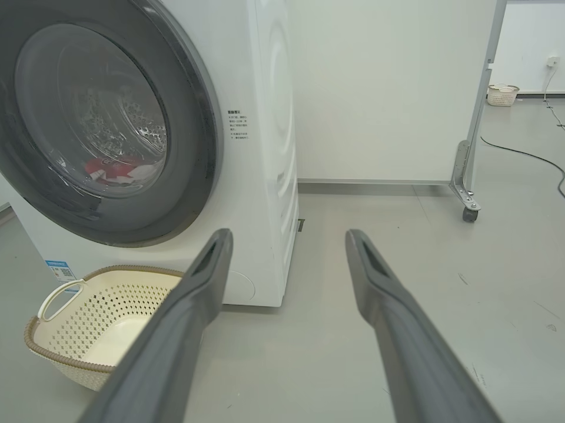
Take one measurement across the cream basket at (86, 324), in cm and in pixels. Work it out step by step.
Physical span ≈ 23.5 cm
Edges: (56, 366), (130, 265)
Span in the image = √((130 − 56)² + (366 − 265)²) = 125 px
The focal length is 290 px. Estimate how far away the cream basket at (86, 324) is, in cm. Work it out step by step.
Distance = focal length × physical span / span in the image = 290 × 23.5 / 125 = 54.5 cm
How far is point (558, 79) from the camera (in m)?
2.29
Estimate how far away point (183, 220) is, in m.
0.50
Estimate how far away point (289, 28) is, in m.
0.82
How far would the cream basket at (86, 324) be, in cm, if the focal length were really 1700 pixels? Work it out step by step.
Distance = focal length × physical span / span in the image = 1700 × 23.5 / 125 = 319.6 cm
